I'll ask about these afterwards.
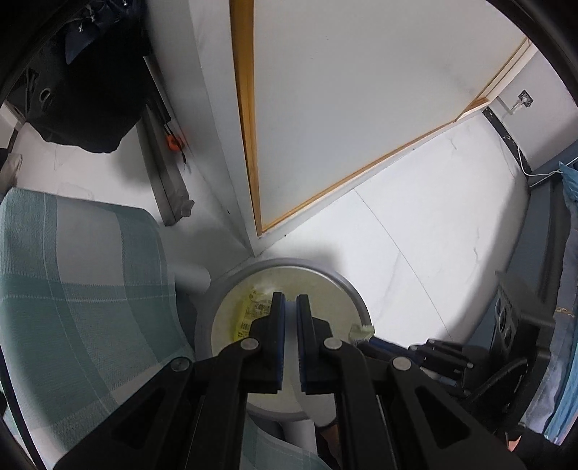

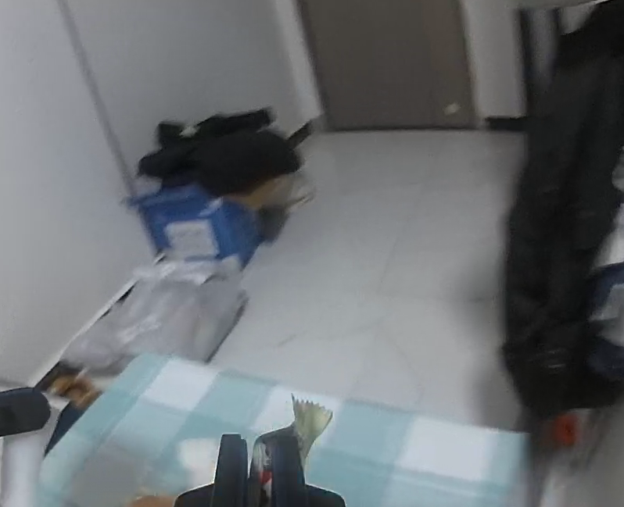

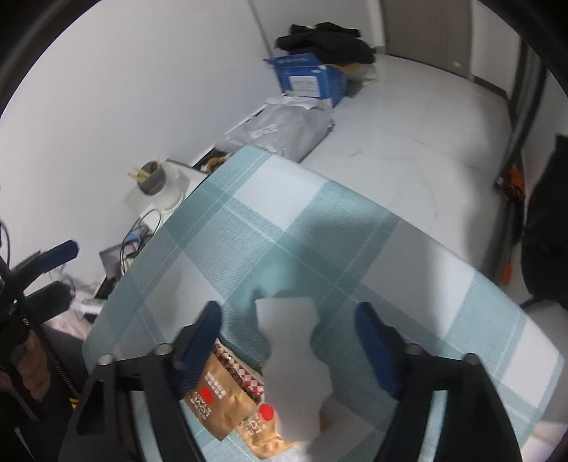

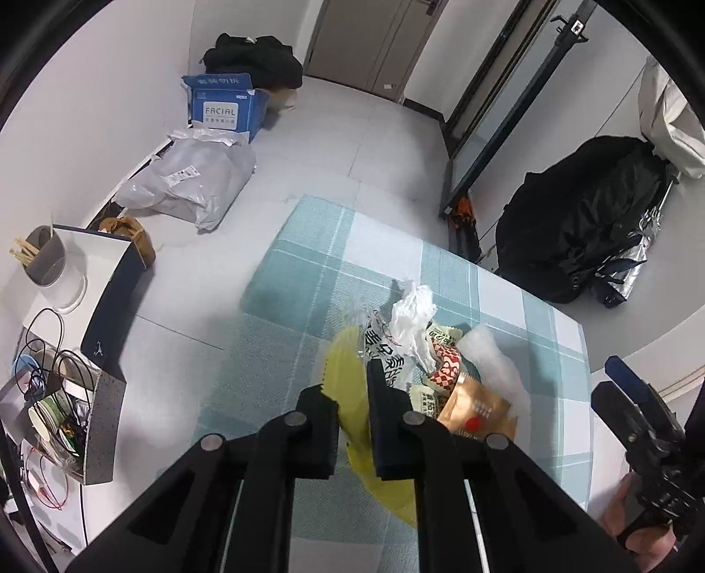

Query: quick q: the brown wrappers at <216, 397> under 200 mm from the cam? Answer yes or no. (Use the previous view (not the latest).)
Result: yes
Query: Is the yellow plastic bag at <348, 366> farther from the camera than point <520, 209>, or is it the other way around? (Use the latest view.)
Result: point <520, 209>
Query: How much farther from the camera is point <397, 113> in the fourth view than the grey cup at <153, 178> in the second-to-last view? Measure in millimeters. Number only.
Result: 1012
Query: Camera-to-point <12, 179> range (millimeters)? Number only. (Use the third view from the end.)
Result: 1048
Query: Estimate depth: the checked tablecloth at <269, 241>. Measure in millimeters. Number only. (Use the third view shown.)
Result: 177
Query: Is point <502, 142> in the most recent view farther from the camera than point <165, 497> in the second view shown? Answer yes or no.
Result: yes
